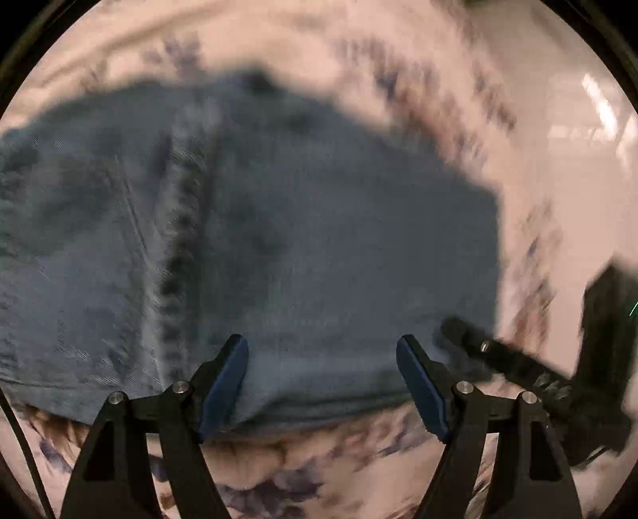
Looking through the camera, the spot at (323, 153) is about 14.2 cm away.
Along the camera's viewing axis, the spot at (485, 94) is 26.9 cm out.
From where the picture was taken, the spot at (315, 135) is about 14.0 cm away.
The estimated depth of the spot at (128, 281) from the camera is 9.8 cm.
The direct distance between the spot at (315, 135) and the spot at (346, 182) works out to 3.8 cm.
